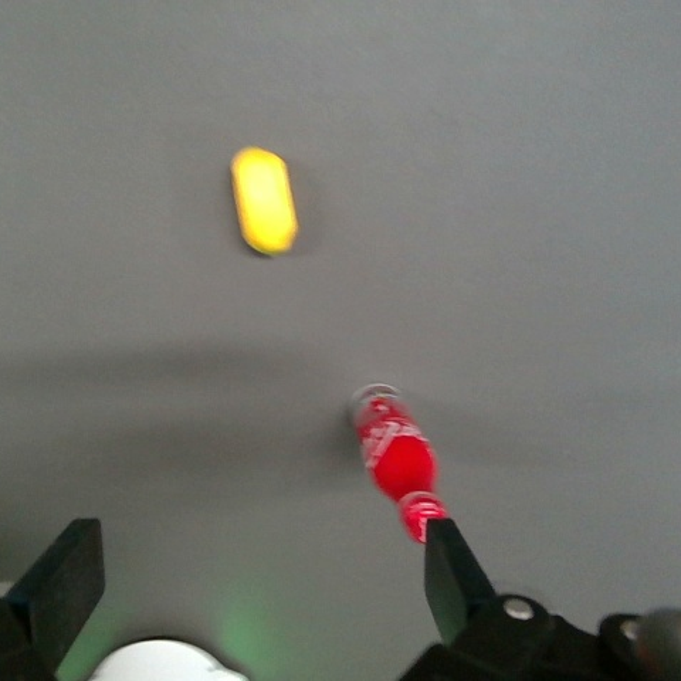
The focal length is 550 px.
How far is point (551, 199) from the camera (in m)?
0.47
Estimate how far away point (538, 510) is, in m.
0.57
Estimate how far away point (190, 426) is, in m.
0.51
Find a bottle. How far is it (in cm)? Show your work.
Position in the image: (396, 453)
Opposite edges: (372, 478), (429, 444)
Size in the image = √((429 − 372)² + (478 − 444)²) = 66 px
Real size ≈ 4.9 cm
Distance from the camera = focal length × real size / size in the image = 550 × 4.9 / 66 = 40.8 cm
